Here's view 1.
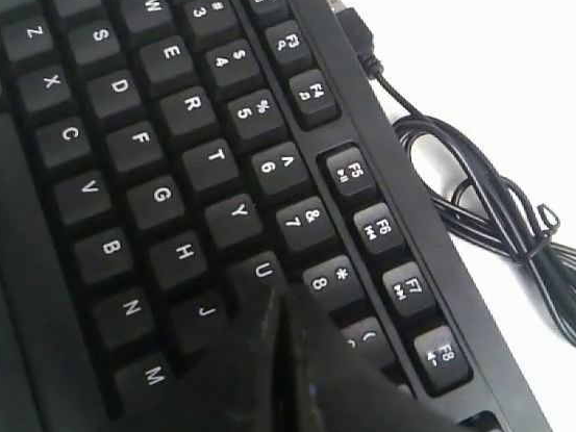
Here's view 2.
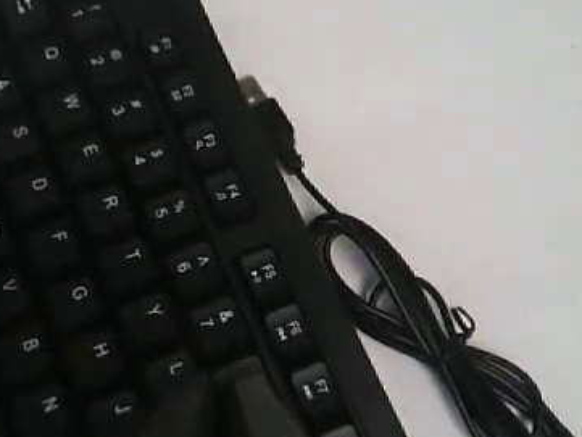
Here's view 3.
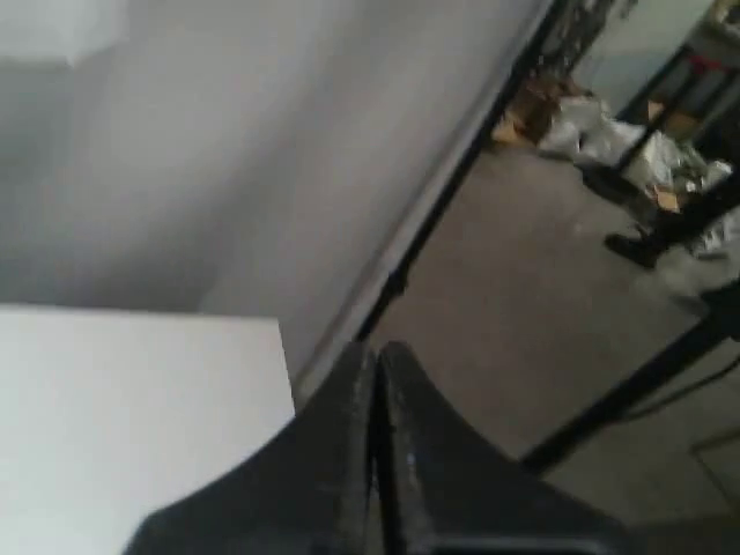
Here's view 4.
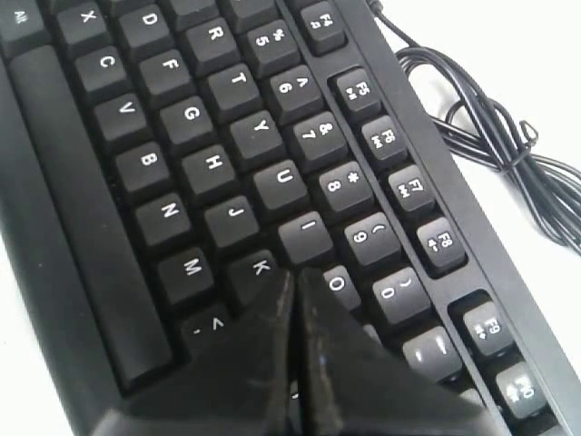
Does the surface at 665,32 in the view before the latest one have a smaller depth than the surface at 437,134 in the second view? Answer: No.
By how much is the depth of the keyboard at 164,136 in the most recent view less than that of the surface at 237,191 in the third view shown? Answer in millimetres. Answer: 631 millimetres.
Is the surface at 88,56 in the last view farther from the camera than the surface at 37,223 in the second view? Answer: No.
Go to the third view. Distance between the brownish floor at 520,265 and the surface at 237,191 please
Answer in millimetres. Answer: 2088 millimetres.
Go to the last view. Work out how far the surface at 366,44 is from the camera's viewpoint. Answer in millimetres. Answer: 158 millimetres.
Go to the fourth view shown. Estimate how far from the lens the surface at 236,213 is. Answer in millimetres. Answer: 140 millimetres.
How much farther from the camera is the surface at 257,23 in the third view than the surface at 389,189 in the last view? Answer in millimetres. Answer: 489 millimetres.
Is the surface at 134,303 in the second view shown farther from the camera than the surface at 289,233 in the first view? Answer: Yes.
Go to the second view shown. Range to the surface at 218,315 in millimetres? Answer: 236 millimetres.
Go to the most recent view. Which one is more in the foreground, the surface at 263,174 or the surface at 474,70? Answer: The surface at 263,174.
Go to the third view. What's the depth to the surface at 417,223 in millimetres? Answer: 934 millimetres.
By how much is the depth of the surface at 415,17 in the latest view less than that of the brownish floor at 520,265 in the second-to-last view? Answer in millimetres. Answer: 2476 millimetres.
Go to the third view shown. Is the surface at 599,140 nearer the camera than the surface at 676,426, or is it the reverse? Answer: The surface at 676,426.
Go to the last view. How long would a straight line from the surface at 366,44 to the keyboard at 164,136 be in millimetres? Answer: 77 millimetres.
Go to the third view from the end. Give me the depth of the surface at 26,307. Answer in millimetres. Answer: 229 millimetres.
